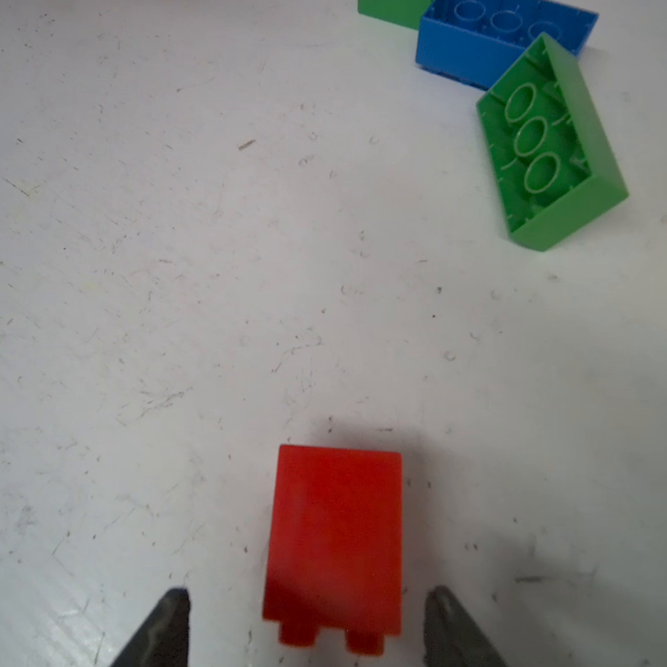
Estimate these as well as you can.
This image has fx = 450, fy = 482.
The camera sees the red brick at (332,535) at a depth of 10.6 cm.
The gripper is lined up with the red brick at (332,535) once it moves 0.5 cm to the right and 0.5 cm up.
